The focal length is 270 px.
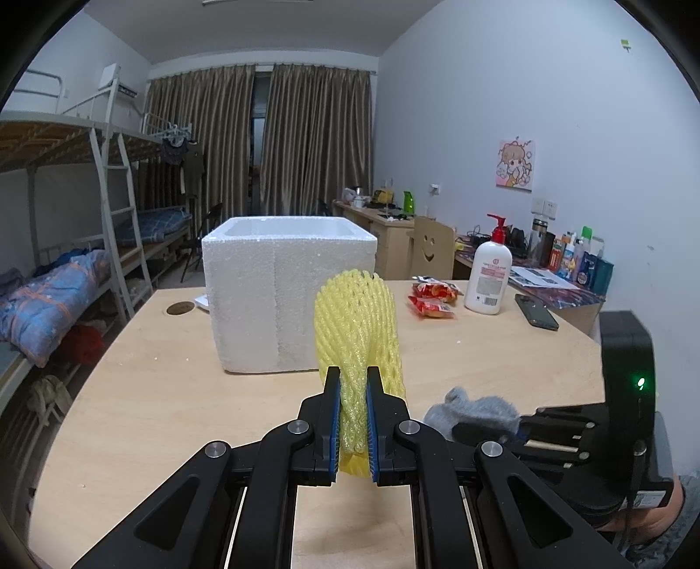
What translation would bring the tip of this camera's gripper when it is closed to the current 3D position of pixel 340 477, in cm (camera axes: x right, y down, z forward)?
(-0.9, 11.0, 6.3)

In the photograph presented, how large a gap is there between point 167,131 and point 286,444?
3210 mm

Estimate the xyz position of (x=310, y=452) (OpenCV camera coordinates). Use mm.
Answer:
(-13, 45, 73)

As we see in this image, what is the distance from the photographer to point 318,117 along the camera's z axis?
2.95 metres

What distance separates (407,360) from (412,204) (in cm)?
237.0

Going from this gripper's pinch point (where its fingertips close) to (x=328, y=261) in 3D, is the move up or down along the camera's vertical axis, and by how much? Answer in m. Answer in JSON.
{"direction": "up", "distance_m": 0.078}

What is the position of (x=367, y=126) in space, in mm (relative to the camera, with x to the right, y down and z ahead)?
(219, -2472, 3154)

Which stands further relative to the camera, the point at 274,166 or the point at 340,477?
the point at 274,166

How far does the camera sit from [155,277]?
88.75 inches

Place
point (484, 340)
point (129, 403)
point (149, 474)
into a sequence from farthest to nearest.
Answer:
point (484, 340), point (129, 403), point (149, 474)

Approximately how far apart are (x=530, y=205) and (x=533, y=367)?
4.077 feet

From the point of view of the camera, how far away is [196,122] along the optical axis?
2.52 metres

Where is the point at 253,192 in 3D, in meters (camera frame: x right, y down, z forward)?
(-1.378, -1.562, 3.356)

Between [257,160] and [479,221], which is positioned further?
[257,160]

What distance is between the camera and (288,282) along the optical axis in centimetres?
26.2

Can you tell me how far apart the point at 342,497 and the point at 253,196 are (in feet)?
12.68

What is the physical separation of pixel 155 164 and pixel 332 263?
4.03 metres

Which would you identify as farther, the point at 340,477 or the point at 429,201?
the point at 429,201

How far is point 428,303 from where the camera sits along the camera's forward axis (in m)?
0.47

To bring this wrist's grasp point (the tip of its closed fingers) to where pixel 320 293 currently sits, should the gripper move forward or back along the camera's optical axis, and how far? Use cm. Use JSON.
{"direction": "forward", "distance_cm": 2.5}

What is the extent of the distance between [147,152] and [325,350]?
11.102 feet

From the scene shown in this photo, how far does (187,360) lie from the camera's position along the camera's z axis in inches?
12.05

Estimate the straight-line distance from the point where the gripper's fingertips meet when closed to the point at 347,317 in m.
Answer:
0.03

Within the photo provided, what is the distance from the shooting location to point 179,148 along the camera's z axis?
77.70 inches

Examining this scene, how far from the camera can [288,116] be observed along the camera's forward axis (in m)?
2.83

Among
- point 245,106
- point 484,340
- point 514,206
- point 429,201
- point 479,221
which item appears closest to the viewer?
point 484,340

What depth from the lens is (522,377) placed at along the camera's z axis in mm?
324
